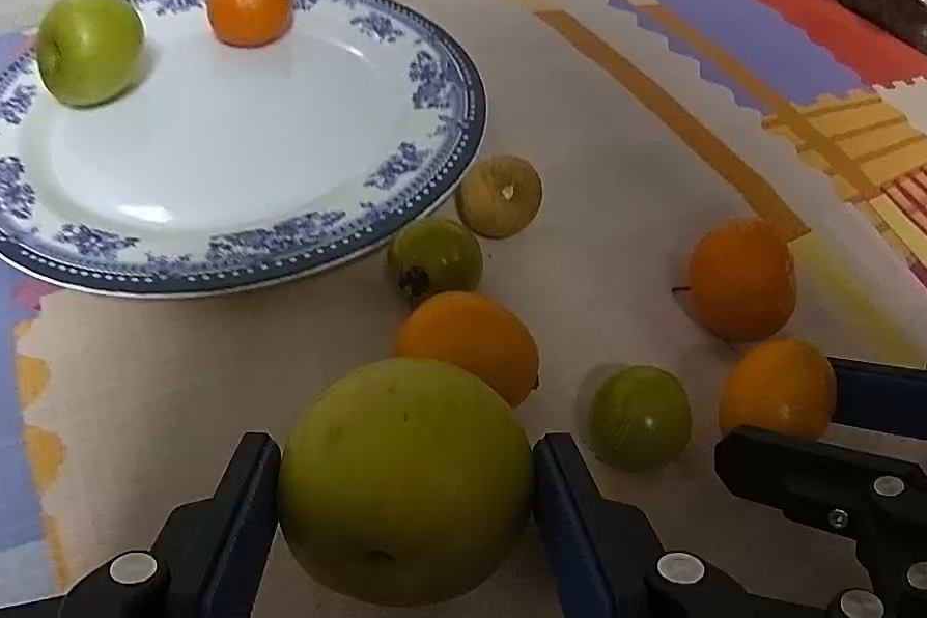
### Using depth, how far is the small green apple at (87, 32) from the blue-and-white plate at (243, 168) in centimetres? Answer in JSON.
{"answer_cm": 9}

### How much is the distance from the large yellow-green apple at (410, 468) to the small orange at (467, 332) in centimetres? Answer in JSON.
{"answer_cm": 6}

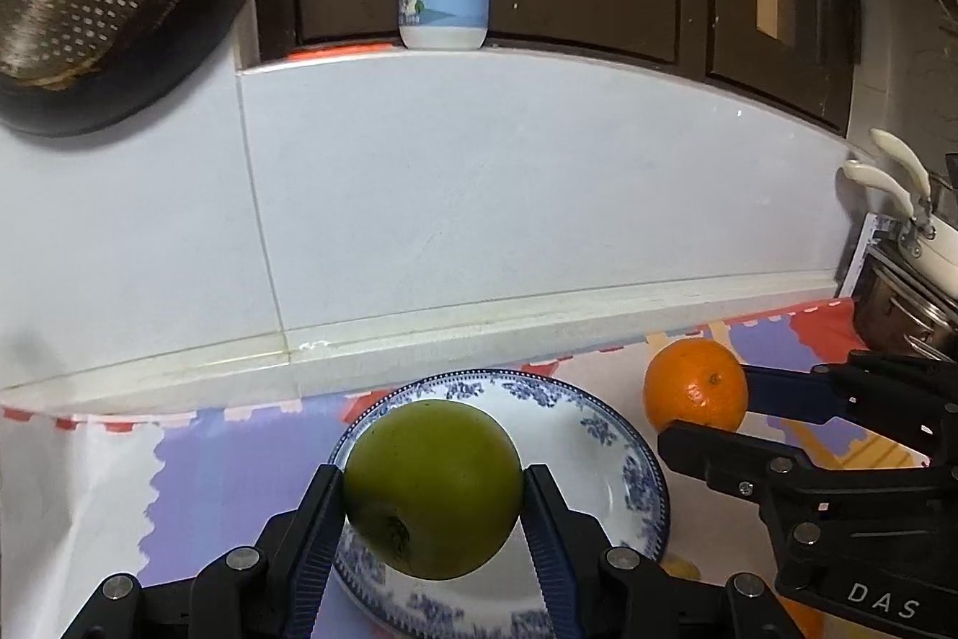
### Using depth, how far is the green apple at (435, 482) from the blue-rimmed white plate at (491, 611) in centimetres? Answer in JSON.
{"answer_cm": 15}

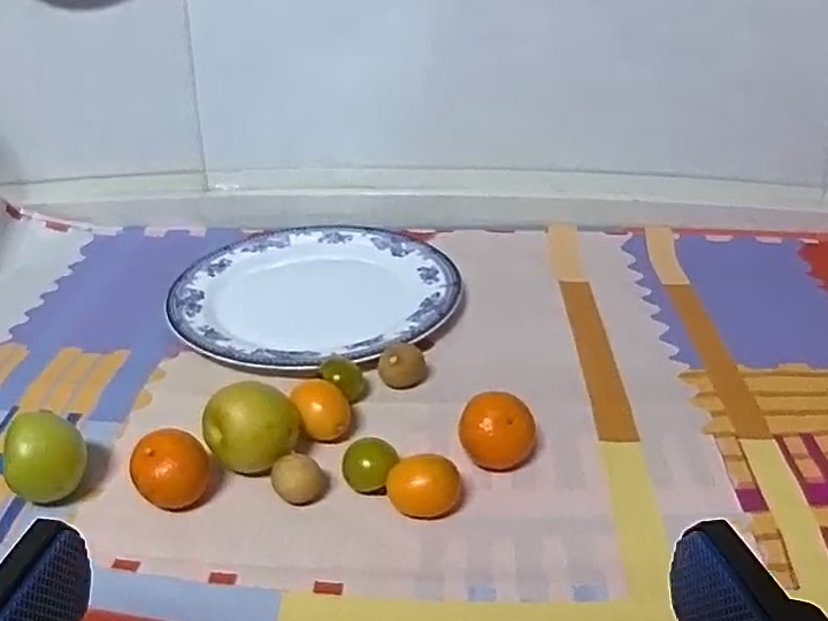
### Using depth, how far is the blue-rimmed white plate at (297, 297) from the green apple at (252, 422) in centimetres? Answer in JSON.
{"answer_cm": 20}

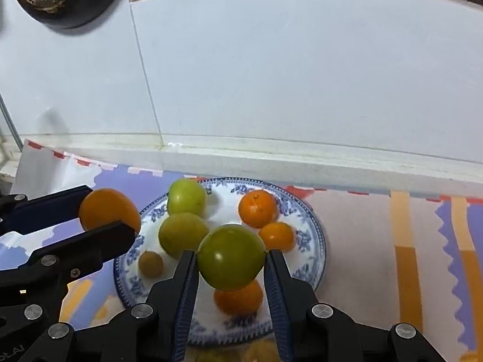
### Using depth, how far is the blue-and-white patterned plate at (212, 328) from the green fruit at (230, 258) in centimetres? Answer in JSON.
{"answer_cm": 14}

